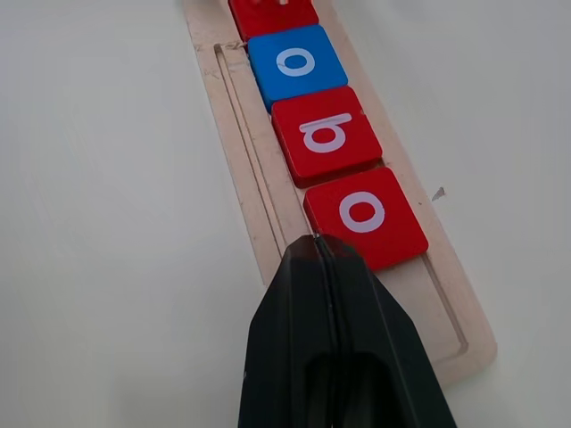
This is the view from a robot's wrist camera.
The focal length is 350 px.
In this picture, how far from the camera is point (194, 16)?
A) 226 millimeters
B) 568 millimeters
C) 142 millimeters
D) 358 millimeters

C) 142 millimeters

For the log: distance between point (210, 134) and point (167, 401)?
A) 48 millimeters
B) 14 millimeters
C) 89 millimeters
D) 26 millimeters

C) 89 millimeters

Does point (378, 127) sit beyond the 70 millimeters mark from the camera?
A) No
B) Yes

B) Yes

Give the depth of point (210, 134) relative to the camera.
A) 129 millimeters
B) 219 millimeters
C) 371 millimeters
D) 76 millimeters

A) 129 millimeters

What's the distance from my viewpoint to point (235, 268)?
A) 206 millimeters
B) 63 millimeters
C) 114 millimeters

C) 114 millimeters

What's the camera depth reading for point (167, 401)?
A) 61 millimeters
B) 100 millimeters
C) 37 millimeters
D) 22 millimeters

B) 100 millimeters

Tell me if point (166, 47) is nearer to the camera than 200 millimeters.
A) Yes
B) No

A) Yes

